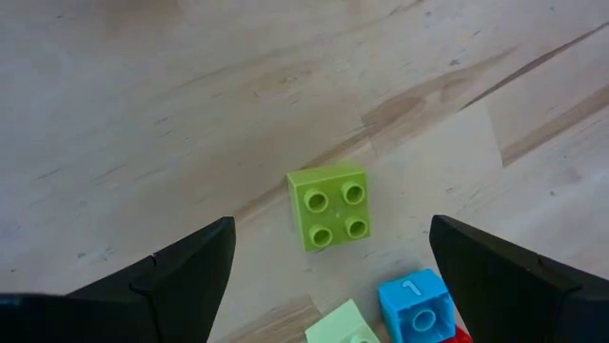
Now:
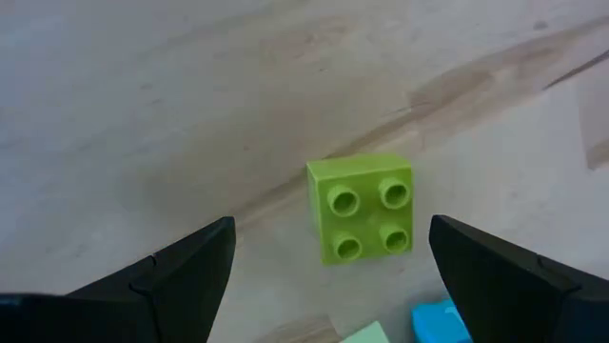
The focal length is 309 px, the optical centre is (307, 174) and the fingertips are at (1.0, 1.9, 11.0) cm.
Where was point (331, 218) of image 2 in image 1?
[307, 214]
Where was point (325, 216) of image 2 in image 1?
[303, 213]
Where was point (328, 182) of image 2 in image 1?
[304, 187]
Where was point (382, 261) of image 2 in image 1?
[348, 246]
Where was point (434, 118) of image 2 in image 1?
[382, 134]
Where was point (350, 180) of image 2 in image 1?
[320, 184]
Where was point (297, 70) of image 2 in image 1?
[275, 104]
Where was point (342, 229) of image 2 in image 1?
[316, 222]
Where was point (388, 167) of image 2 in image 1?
[349, 173]
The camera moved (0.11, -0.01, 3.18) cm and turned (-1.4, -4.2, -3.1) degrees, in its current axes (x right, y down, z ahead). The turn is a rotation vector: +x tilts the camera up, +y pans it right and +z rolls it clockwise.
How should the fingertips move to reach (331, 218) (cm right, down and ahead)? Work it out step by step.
In image 1: (307, 214)
Lens distortion: small
With the camera's turn undone = (307, 214) rotated by (1.4, 4.2, 3.1) degrees = (328, 207)
Shift in y = 207 - 218 = -11 px
Pixels from centre = 207 - 174 = 33 px
Depth = (focal length * move down - pixels from centre * move ahead) / shift = (309 * (-0.01) - 33 * 3.18) / (-11) = (-3.09 - 104.94) / (-11) = -108.03 / (-11) = 9.8 cm
Right of the camera = (x - centre x) * depth / focal length = (331 - 307) * 9.8 / 309 = 0.8 cm
Down from the camera = (y - centre y) * depth / focal length = (218 - 174) * 9.8 / 309 = 1.4 cm
From the fingertips = (right, down, depth) - fingertips = (0.8, 1.4, 9.8) - (1.0, 1.9, 11.0) = (-0.2, -0.5, -1.2) cm
If I closed now, would that point be between the fingertips? yes
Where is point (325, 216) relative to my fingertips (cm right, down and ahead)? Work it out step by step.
In image 1: (303, 213)
Lens distortion: small
With the camera's turn undone = (303, 213) rotated by (1.4, 4.2, 3.1) degrees = (324, 206)
Shift in y = 206 - 216 = -10 px
Pixels from centre = 206 - 174 = 32 px
Depth = (focal length * move down - pixels from centre * move ahead) / shift = (309 * (-0.01) - 32 * 3.18) / (-10) = (-3.09 - 101.76) / (-10) = -104.85 / (-10) = 10.5 cm
Right of the camera = (x - centre x) * depth / focal length = (325 - 307) * 10.5 / 309 = 0.6 cm
Down from the camera = (y - centre y) * depth / focal length = (216 - 174) * 10.5 / 309 = 1.4 cm
From the fingertips = (right, down, depth) - fingertips = (0.6, 1.4, 10.5) - (1.0, 1.9, 11.0) = (-0.4, -0.5, -0.5) cm
If I closed now, would that point be between the fingertips? yes
